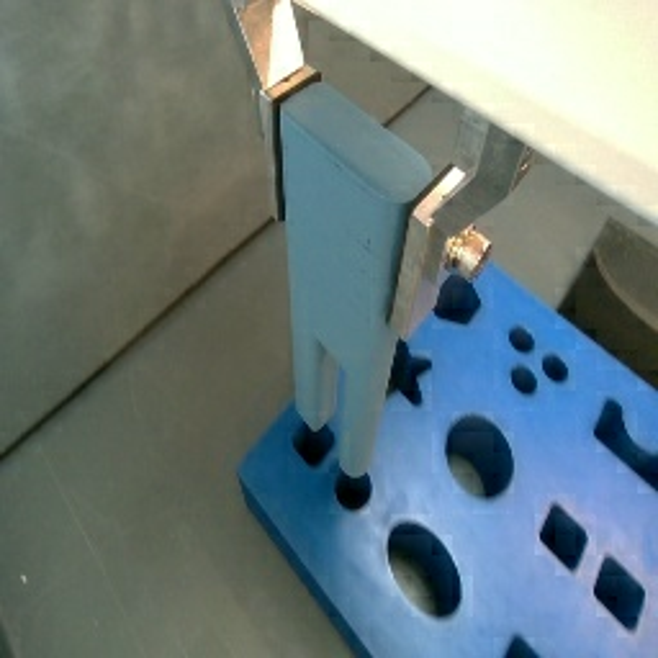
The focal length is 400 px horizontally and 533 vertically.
### Which one is farther, camera-wise: the surface at (584, 96) or the surface at (158, 199)?
The surface at (158, 199).

### I need to know which is nearer the camera, the surface at (366, 525) or the surface at (140, 389).
The surface at (366, 525).

### Estimate the distance between the camera and the surface at (181, 299).
0.367 m.

### Determine the distance from the surface at (366, 525) to the surface at (32, 199).
0.291 m.

### Tell me how far into the scene the surface at (32, 199) sits, measured from the camera.
0.292 m.

### How far away from the viewer does the surface at (214, 620) sit?
0.254 m.

